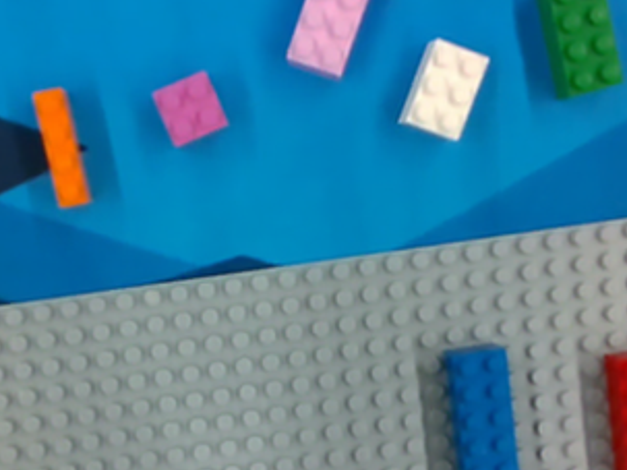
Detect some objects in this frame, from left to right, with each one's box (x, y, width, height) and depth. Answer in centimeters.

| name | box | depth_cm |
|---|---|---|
| orange lego brick | [33, 89, 58, 120] | 25.8 |
| pink lego brick | [153, 72, 75, 75] | 26.1 |

